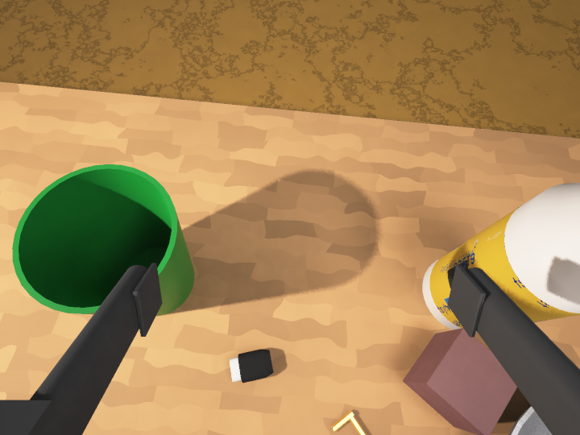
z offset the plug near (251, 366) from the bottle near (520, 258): 8.0 cm.
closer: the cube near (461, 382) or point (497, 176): The cube near (461, 382).
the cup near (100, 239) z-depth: 25.1 cm.
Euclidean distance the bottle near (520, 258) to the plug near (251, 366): 18.5 cm.
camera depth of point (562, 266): 16.3 cm.
